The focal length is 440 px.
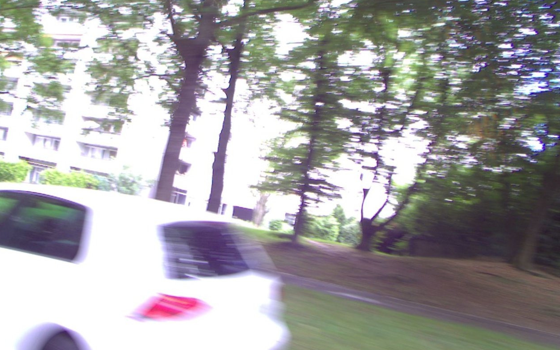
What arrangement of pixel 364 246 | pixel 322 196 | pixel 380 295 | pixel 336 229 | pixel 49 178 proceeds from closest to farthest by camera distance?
pixel 380 295 → pixel 322 196 → pixel 364 246 → pixel 49 178 → pixel 336 229

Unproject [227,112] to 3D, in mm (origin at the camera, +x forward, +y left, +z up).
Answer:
(15249, 1830, 2064)

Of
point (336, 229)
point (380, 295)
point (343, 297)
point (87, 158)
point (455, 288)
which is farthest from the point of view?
point (336, 229)

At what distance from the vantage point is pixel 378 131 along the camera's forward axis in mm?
16274

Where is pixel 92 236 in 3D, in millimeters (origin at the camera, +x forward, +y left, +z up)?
(2575, 1146, -359)

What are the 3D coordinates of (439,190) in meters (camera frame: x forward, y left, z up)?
(17.47, -6.07, -0.59)

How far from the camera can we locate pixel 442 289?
11.7 m

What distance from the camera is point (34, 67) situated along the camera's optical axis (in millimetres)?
13299

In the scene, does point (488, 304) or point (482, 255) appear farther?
point (482, 255)

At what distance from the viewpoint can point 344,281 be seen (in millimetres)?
11595

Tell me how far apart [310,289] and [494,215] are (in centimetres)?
1231

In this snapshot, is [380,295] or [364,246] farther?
[364,246]

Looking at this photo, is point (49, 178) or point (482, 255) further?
point (49, 178)

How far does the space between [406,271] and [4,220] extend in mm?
12065

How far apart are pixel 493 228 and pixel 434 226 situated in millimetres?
2800

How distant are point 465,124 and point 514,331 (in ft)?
14.8

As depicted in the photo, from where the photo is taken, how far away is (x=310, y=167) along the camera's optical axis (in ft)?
51.5

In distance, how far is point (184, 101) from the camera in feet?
24.2

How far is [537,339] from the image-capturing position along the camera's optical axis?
808 centimetres

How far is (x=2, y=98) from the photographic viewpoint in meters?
15.2

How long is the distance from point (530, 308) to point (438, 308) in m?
2.60

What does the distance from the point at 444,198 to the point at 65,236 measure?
16.7 metres

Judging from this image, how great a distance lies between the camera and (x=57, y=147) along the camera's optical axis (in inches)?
1805
